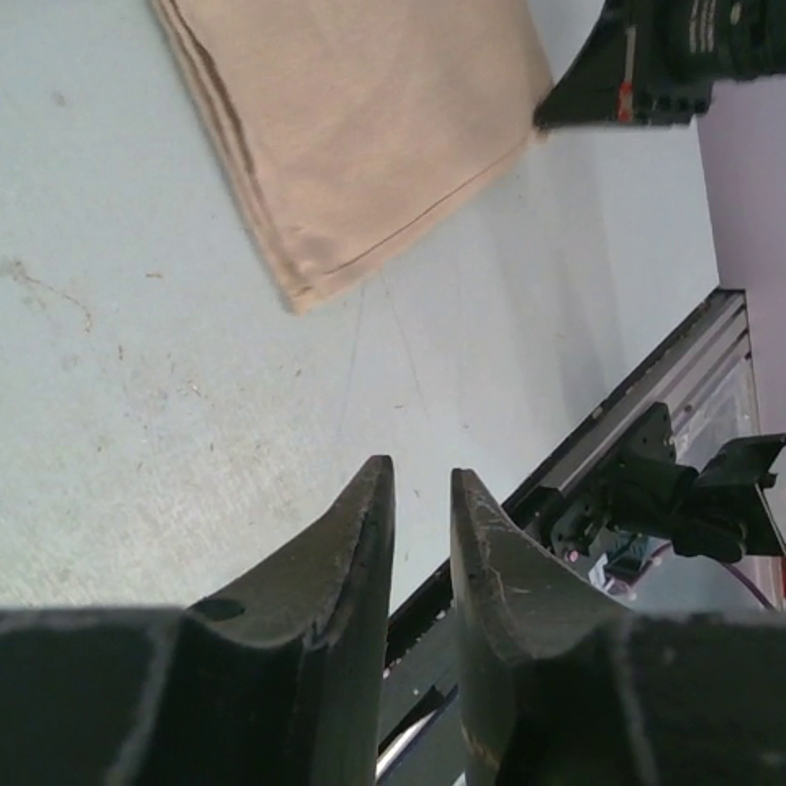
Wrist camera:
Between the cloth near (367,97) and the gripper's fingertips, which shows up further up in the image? the cloth near (367,97)
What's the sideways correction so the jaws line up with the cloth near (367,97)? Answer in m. 0.029 metres left
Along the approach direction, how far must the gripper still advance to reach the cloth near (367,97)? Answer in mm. 286 millimetres
